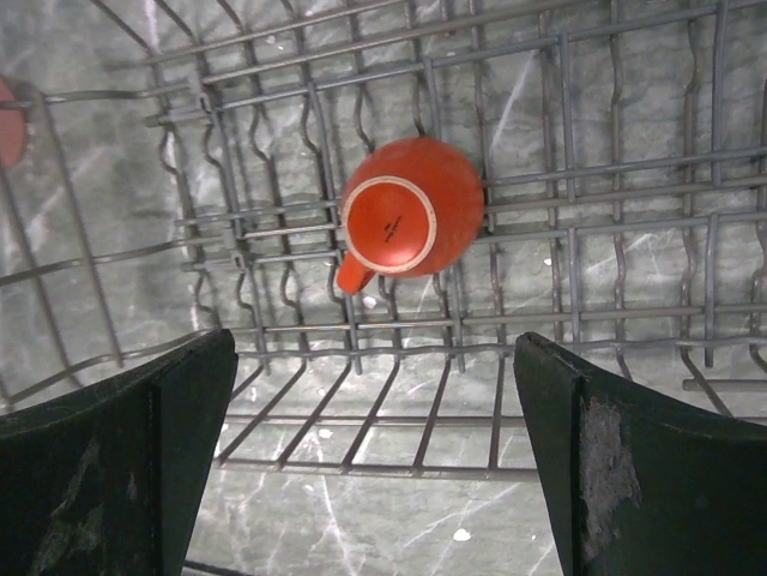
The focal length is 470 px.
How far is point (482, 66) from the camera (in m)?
0.218
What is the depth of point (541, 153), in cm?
22.2
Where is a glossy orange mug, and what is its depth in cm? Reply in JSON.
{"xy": [414, 198], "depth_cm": 17.8}
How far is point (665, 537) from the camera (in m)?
0.073
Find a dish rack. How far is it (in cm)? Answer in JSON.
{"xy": [568, 207], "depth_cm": 22.6}
